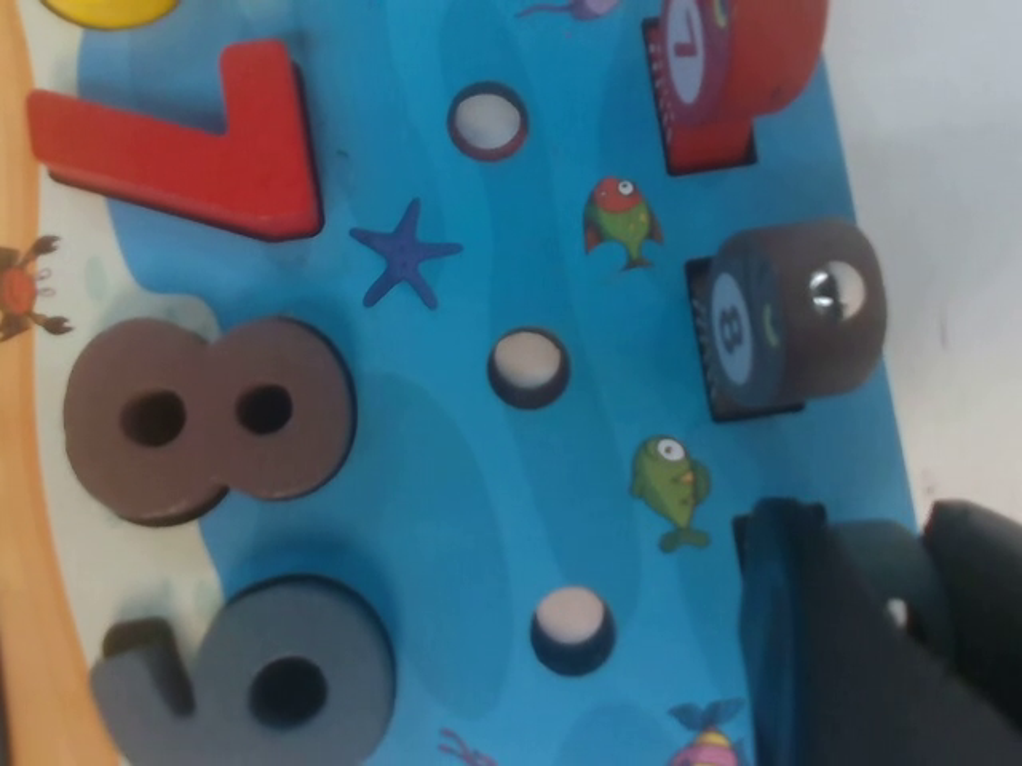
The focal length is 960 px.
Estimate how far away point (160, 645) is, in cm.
13.4
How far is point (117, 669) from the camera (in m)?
0.13
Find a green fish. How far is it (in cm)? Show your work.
Pixel: (668, 479)
Opposite edges: (670, 438), (670, 551)
Size in pixels = 551 − 438 = 113 px
Actual size ≈ 1.7 cm
Distance = focal length × actual size ÷ size in pixels = 960 × 1.7 ÷ 113 = 14.4 cm
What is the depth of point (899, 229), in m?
0.15
